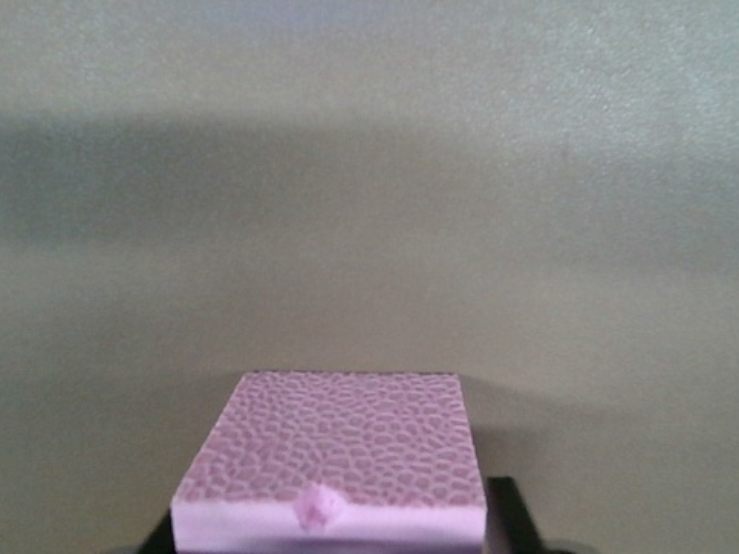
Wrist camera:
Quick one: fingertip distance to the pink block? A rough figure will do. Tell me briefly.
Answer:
5 centimetres, roughly.
